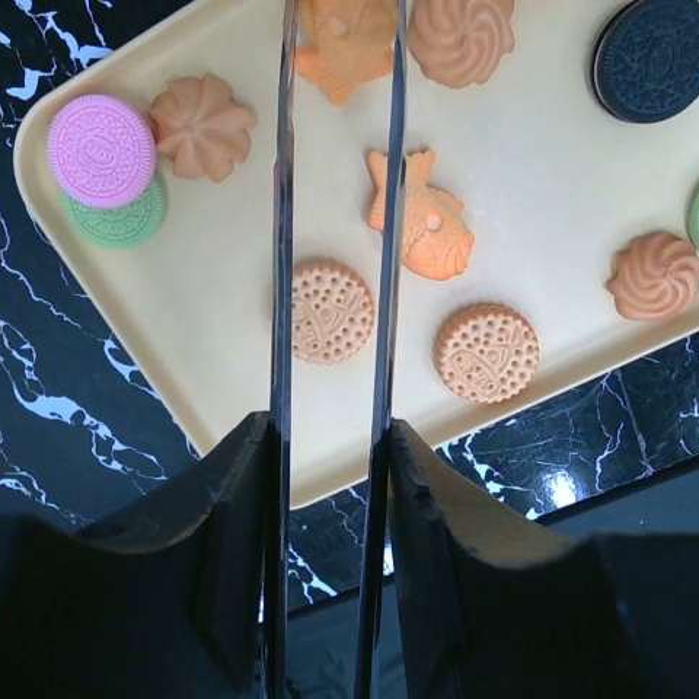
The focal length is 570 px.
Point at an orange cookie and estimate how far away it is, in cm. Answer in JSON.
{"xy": [487, 350], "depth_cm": 26.6}
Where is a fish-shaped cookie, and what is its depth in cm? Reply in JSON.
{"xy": [351, 32], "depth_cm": 21.5}
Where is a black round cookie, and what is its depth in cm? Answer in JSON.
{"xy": [654, 58], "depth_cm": 22.0}
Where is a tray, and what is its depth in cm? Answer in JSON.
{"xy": [561, 182], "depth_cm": 24.9}
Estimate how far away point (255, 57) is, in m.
0.230
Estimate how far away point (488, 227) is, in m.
0.256
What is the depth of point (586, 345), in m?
0.277
